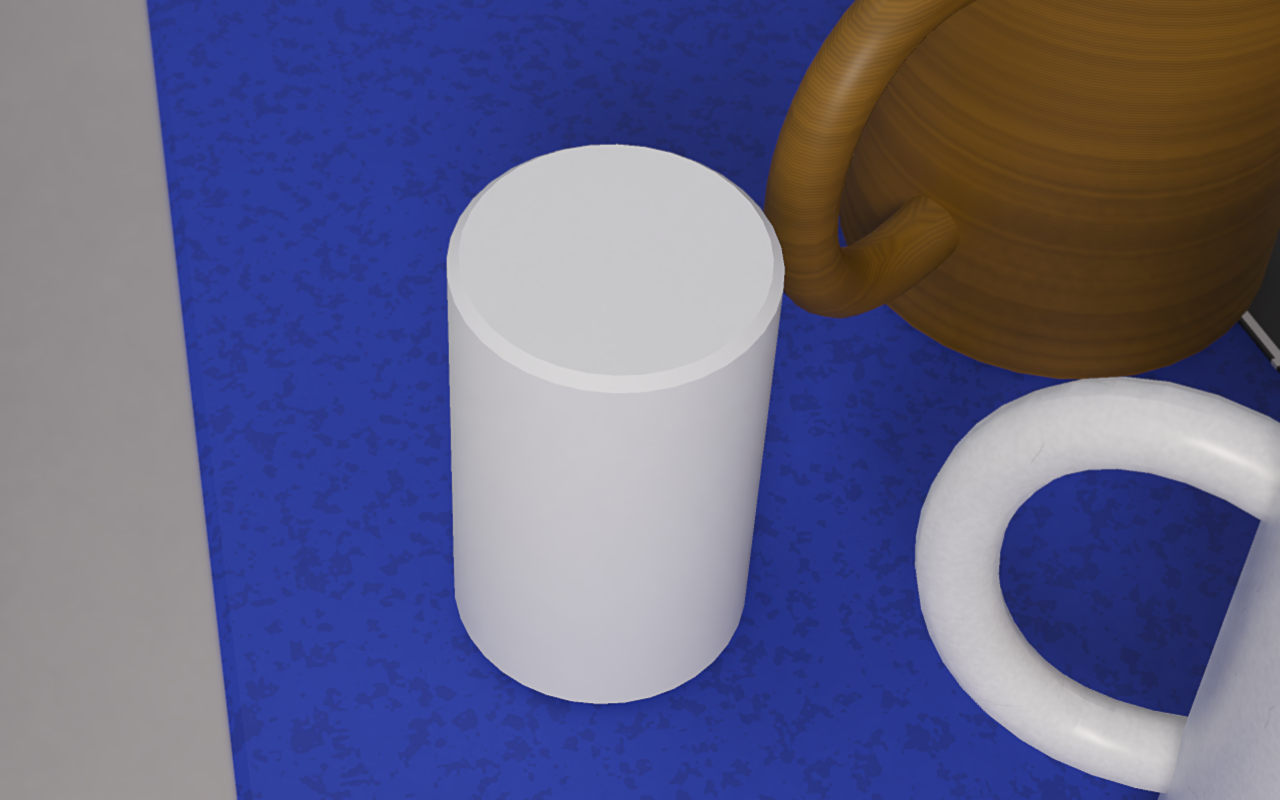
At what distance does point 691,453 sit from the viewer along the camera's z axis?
1.026ft

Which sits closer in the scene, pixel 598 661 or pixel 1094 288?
pixel 598 661

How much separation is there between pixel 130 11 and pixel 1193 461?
3.895 feet

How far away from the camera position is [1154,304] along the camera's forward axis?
0.380 metres

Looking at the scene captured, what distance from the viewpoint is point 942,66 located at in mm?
359

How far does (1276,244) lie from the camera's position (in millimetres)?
411

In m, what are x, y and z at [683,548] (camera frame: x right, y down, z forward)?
(0.005, 0.019, 0.327)

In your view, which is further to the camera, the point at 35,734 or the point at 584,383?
the point at 35,734

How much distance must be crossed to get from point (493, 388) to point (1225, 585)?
120mm

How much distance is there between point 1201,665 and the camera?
360mm

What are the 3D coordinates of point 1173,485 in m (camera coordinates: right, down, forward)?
(0.078, 0.012, 0.380)

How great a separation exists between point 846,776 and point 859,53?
0.096 m

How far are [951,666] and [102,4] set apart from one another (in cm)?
115.5

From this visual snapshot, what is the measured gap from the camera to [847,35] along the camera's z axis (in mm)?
328

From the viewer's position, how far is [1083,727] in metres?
0.320

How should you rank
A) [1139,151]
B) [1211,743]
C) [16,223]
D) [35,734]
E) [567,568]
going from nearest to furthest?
[1211,743]
[567,568]
[1139,151]
[35,734]
[16,223]

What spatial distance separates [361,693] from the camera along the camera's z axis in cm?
35.1
